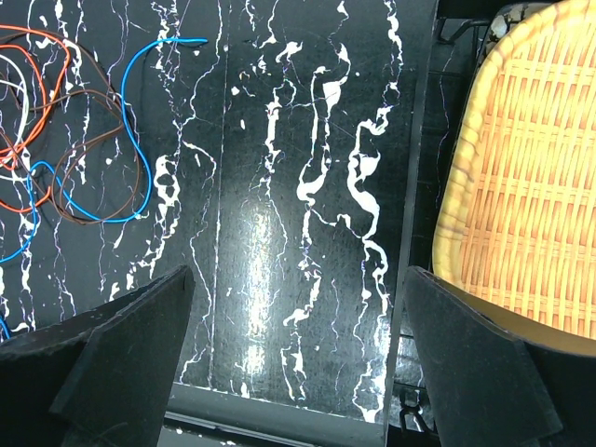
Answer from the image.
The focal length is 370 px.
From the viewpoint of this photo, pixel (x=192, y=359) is 321 mm away.
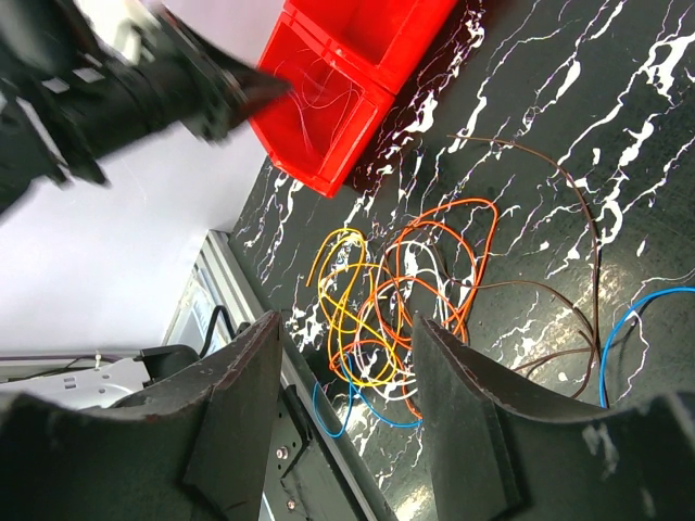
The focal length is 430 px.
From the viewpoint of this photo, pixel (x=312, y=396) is 472 mm away.
